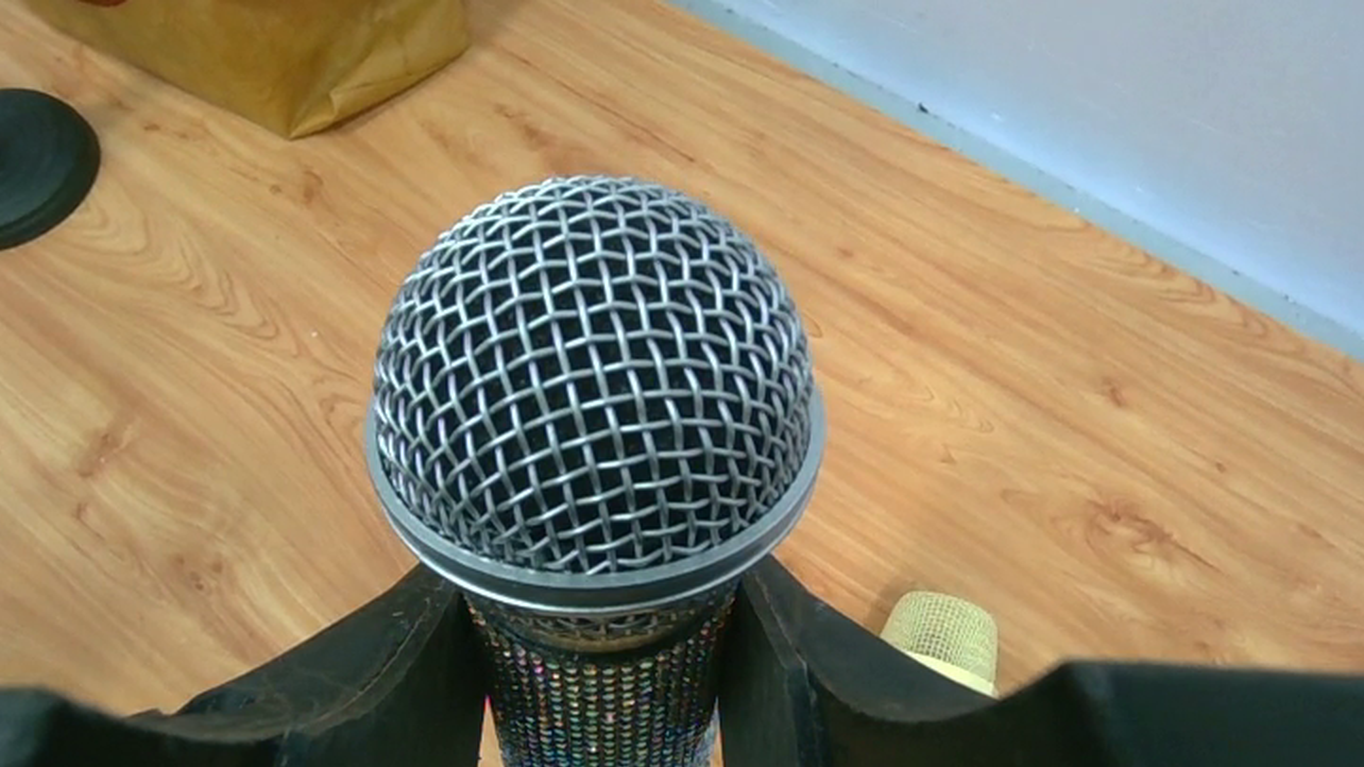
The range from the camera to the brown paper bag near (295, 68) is 43.7 centimeters.
